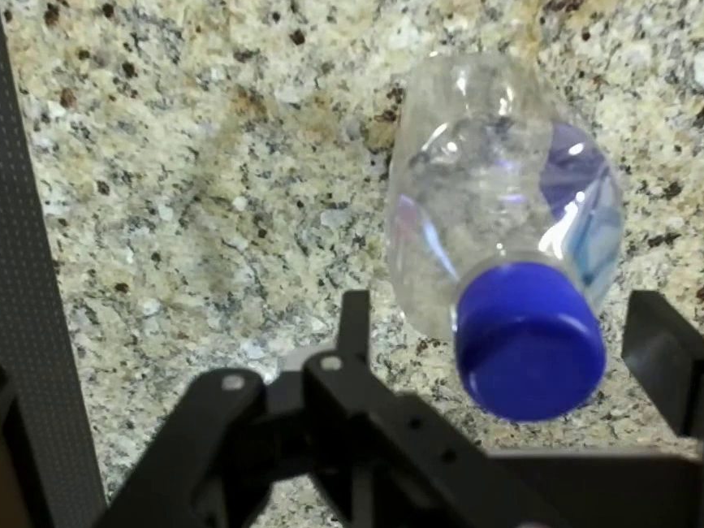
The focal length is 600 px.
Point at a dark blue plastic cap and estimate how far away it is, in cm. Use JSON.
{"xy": [529, 340], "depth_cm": 11.4}
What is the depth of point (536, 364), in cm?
11.6
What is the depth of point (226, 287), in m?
0.324
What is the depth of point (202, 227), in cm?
30.7
